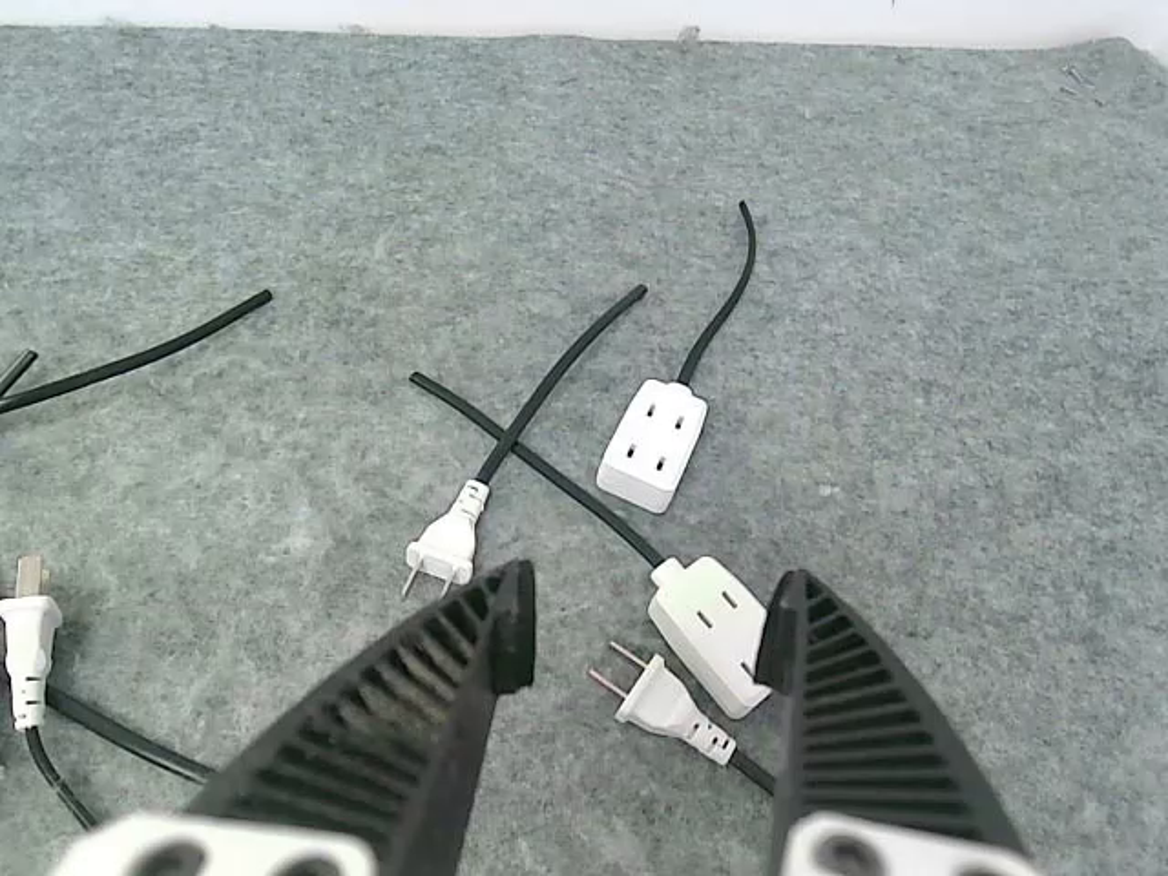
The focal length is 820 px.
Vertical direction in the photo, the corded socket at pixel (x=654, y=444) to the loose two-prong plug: down.
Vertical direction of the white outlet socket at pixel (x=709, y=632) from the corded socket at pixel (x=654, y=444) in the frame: down
